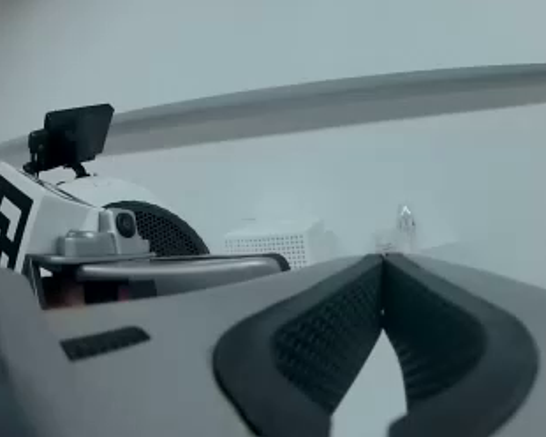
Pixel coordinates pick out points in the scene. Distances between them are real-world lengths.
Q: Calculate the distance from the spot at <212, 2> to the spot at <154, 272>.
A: approximately 1.297 metres
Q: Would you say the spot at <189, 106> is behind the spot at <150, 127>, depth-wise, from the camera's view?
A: no
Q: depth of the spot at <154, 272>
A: approximately 0.135 metres
